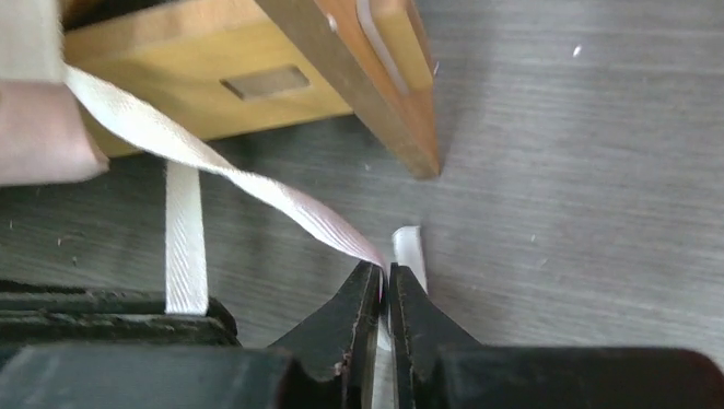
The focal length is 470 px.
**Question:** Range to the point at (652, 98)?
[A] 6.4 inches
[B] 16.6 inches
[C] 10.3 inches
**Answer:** A

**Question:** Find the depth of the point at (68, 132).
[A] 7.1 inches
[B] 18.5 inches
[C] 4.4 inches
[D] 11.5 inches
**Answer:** C

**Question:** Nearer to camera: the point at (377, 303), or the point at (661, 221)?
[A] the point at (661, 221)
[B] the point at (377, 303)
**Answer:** B

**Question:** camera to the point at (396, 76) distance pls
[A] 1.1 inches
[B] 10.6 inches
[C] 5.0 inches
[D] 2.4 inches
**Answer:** C

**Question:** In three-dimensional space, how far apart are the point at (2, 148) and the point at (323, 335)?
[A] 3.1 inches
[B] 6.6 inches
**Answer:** A

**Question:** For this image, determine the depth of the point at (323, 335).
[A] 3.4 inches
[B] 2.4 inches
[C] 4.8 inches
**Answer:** A

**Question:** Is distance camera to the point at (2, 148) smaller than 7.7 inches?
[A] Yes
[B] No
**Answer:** A

